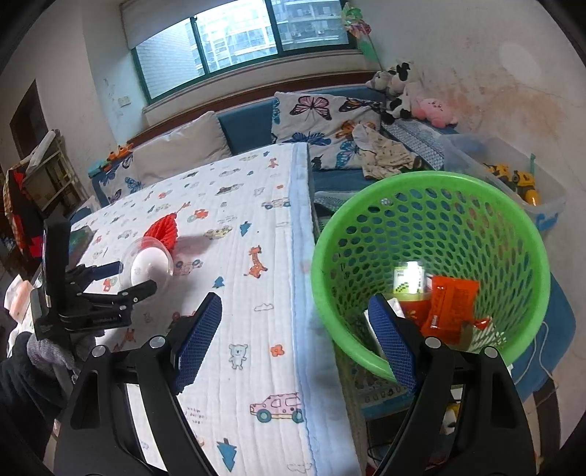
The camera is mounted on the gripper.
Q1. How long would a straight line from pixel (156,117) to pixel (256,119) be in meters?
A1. 1.257

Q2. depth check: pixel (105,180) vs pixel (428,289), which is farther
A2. pixel (105,180)

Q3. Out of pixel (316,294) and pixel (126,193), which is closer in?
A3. pixel (316,294)

